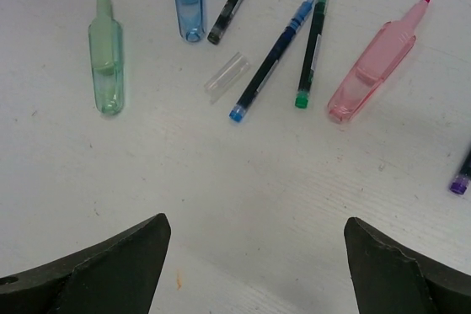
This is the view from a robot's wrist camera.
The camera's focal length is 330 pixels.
The separation between the fingertips and the blue pen at pixel x=274, y=56 measures 6.3 in.
The camera's distance to the black pen at pixel x=227, y=14 comes out to 10.6 in.
The z-distance from the camera to the thin green pen at pixel x=318, y=15 is 10.1 in.
To bring the tool in line with the thin green pen at pixel x=318, y=15, nudge it right.
